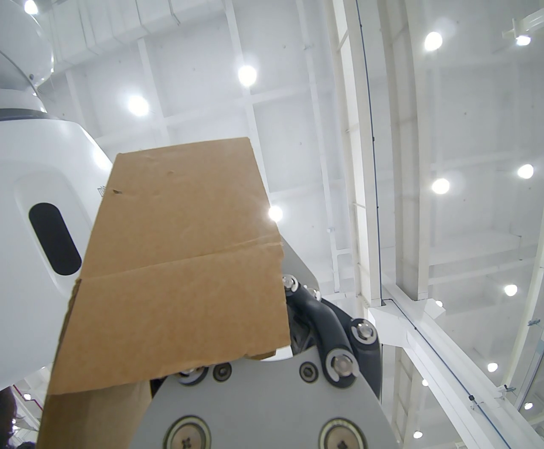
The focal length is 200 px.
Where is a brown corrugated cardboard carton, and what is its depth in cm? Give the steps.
Pixel: (178, 285)
Edge pixels: (70, 302), (282, 286)
Size in pixels = √((282 - 70)² + (302 - 286)²) = 213 px
Physical size ≈ 7.0 cm
Distance from the camera = focal length · physical size / size in pixels = 200 · 7.0 / 213 = 6.6 cm
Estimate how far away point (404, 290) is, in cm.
512.1
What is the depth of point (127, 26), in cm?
391.2
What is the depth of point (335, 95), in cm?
455.7
